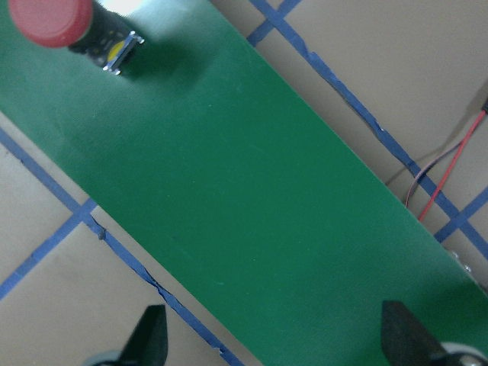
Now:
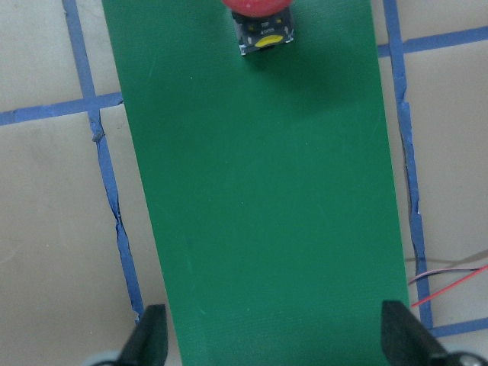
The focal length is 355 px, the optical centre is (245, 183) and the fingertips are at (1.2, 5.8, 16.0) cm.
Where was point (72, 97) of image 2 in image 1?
[64, 218]
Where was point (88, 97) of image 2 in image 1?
[76, 210]
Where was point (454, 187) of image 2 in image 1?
[397, 92]
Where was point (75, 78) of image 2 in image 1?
[58, 203]
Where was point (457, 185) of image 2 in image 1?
[399, 89]
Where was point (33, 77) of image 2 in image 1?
[29, 221]
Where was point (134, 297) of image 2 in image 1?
[207, 337]
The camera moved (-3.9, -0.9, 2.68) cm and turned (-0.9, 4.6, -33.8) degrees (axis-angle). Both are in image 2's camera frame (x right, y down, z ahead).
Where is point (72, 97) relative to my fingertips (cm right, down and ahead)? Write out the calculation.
Same point in image 1: (64, 218)
Lens distortion: small
Corrected for the turn = (64, 218) rotated by (0.9, -4.6, 33.8) degrees = (41, 94)
Shift in x = 41 − 72 = -31 px
Pixels from centre = 41 − 245 = -204 px
Depth = (focal length × move right − pixels from centre × move ahead) ÷ shift = (355 × (-3.9) − (-204) × 2.68) ÷ (-31) = (-1384.5 − (-546.72)) ÷ (-31) = -837.78 ÷ (-31) = 27.0 cm
Right of the camera = (x − centre x) × depth ÷ focal length = (72 − 245) × 27.0 ÷ 355 = -13.2 cm
Down from the camera = (y − centre y) × depth ÷ focal length = (97 − 183) × 27.0 ÷ 355 = -6.5 cm
Offset = (right, down, depth) − fingertips = (-13.2, -6.5, 27.0) − (1.2, 5.8, 16.0) = (-14.4, -12.3, 11.0) cm
Between the fingers? no
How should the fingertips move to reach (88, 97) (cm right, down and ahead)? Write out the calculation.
Same point in image 1: (76, 210)
Lens distortion: small
Corrected for the turn = (76, 210) rotated by (0.9, -4.6, 33.8) degrees = (57, 95)
Shift in x = 57 − 88 = -31 px
Pixels from centre = 57 − 245 = -188 px
Depth = (focal length × move right − pixels from centre × move ahead) ÷ shift = (355 × (-3.9) − (-188) × 2.68) ÷ (-31) = (-1384.5 − (-503.84)) ÷ (-31) = -880.66 ÷ (-31) = 28.4 cm
Right of the camera = (x − centre x) × depth ÷ focal length = (88 − 245) × 28.4 ÷ 355 = -12.6 cm
Down from the camera = (y − centre y) × depth ÷ focal length = (97 − 183) × 28.4 ÷ 355 = -6.9 cm
Offset = (right, down, depth) − fingertips = (-12.6, -6.9, 28.4) − (1.2, 5.8, 16.0) = (-13.8, -12.7, 12.4) cm
Between the fingers? no
